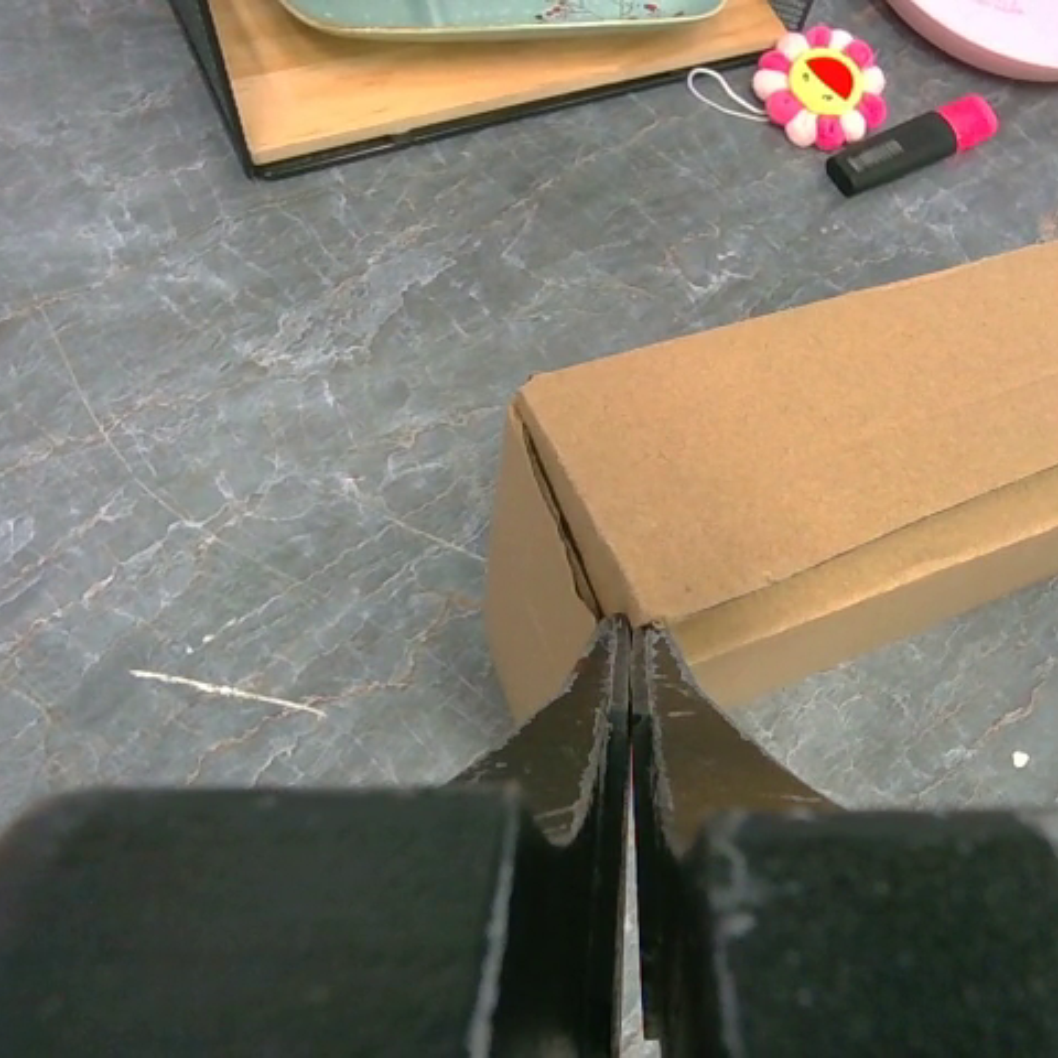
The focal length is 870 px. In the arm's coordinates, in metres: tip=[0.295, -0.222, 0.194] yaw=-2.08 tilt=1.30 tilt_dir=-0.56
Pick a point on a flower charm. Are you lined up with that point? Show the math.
Flower charm: pixel (818, 82)
Going straight down, the gripper lands at: (545, 780)
Error right in the image ≈ 0.125 m
Error up in the image ≈ 0.351 m
Image right, in the arm's axes = (cos(yaw), sin(yaw)) = (cos(-2.08), sin(-2.08)) = (-0.487, -0.873)
Image up, in the arm's axes = (-sin(yaw), cos(yaw)) = (0.873, -0.487)
Move = error right × image right + error up × image up = 0.125 × (-0.487, -0.873) + 0.351 × (0.873, -0.487) = (0.246, -0.280) m
Target = tip + move = (0.295, -0.222) + (0.246, -0.280) = (0.541, -0.502) m
Distance to move = √(0.246² + (-0.280)²) = 0.373 m
Lined up (within 0.02 m)? 0.373 ≥ 0.02, so no
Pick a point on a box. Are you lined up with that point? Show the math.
Box: pixel (799, 486)
Going straight down, the gripper lands at: (545, 780)
Error right in the image ≈ 0.032 m
Error up in the image ≈ 0.031 m
Image right, in the arm's axes = (cos(yaw), sin(yaw)) = (cos(-2.08), sin(-2.08)) = (-0.487, -0.873)
Image up, in the arm's axes = (-sin(yaw), cos(yaw)) = (0.873, -0.487)
Move = error right × image right + error up × image up = 0.032 × (-0.487, -0.873) + 0.031 × (0.873, -0.487) = (0.011, -0.043) m
Target = tip + move = (0.295, -0.222) + (0.011, -0.043) = (0.306, -0.265) m
Distance to move = √(0.011² + (-0.043)²) = 0.044 m
Lined up (within 0.02 m)? 0.044 ≥ 0.02, so no
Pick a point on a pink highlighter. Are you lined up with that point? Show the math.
Pink highlighter: pixel (951, 131)
Going straight down, the gripper lands at: (545, 780)
Error right in the image ≈ 0.199 m
Error up in the image ≈ 0.335 m
Image right, in the arm's axes = (cos(yaw), sin(yaw)) = (cos(-2.08), sin(-2.08)) = (-0.487, -0.873)
Image up, in the arm's axes = (-sin(yaw), cos(yaw)) = (0.873, -0.487)
Move = error right × image right + error up × image up = 0.199 × (-0.487, -0.873) + 0.335 × (0.873, -0.487) = (0.196, -0.337) m
Target = tip + move = (0.295, -0.222) + (0.196, -0.337) = (0.491, -0.559) m
Distance to move = √(0.196² + (-0.337)²) = 0.390 m
Lined up (within 0.02 m)? 0.390 ≥ 0.02, so no
